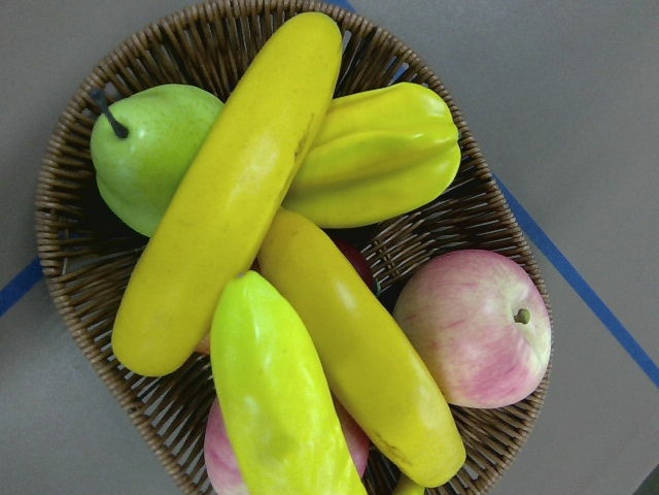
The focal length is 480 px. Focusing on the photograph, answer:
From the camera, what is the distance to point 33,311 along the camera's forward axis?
266mm

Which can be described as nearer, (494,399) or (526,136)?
(494,399)

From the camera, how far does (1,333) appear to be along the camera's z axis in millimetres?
263

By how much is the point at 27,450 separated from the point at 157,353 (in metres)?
0.15

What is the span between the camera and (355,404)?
0.649ft

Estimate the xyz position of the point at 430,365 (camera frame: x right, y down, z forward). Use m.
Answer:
(0.049, 0.058, 0.231)

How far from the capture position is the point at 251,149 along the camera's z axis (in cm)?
17.9

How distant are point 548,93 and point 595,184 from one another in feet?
0.23

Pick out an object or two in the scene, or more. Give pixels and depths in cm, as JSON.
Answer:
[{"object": "green pear", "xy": [144, 144], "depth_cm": 18.1}, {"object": "wicker basket", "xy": [72, 258], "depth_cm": 23.5}, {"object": "starfruit", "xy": [381, 155], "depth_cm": 21.6}, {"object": "pink apple", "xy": [474, 330], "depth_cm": 22.1}]

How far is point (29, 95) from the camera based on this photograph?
257mm

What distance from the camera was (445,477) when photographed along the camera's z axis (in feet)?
0.80

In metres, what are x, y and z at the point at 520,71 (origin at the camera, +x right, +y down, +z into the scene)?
(0.123, -0.113, 0.307)

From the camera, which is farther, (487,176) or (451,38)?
(451,38)

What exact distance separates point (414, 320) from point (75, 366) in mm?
193

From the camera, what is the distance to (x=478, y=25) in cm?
30.0

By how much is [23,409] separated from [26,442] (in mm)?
19

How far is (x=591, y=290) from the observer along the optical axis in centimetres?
32.9

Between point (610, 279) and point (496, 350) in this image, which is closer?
point (496, 350)
